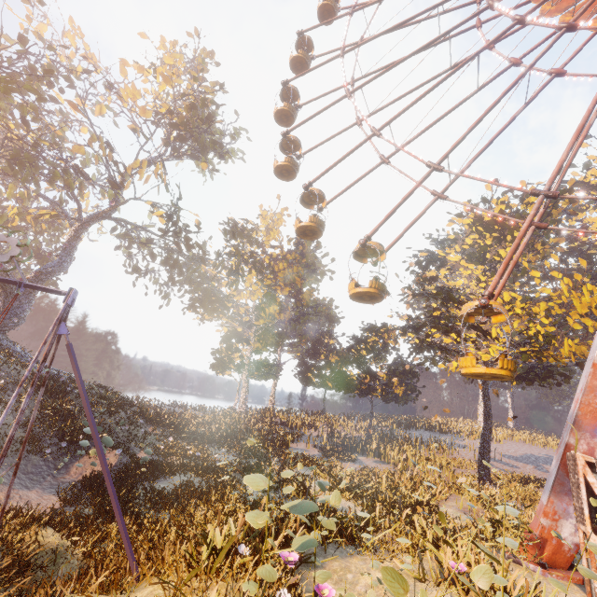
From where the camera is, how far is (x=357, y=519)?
1089 centimetres

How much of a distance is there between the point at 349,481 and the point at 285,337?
30.3 meters

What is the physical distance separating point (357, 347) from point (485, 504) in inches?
665

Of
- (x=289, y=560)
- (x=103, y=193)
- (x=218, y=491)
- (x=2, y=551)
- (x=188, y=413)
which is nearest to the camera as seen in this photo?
(x=289, y=560)

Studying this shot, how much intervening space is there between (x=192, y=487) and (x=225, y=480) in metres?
1.63

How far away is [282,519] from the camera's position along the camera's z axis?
9711 millimetres

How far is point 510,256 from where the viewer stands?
10508 mm

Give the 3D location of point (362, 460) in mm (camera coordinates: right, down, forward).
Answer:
(4990, 12640, 23312)

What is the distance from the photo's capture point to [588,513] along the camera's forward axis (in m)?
8.87

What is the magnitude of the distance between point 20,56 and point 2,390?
19.5 meters

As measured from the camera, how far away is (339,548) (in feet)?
30.9

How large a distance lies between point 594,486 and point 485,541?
5.19 meters

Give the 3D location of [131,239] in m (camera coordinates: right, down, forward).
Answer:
(-18.34, -6.49, 32.69)

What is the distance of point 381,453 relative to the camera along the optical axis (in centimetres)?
2433

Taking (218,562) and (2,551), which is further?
(2,551)

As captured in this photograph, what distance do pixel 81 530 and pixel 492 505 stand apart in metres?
17.9

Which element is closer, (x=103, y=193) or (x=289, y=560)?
(x=289, y=560)

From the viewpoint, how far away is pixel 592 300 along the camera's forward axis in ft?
50.9

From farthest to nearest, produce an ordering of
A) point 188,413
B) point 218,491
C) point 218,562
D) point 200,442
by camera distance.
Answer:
1. point 188,413
2. point 200,442
3. point 218,491
4. point 218,562

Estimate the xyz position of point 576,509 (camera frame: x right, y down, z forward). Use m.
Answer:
(8.81, 6.71, 9.48)

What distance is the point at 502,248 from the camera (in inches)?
820

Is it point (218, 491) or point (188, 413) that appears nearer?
point (218, 491)

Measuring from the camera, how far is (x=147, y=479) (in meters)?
13.4
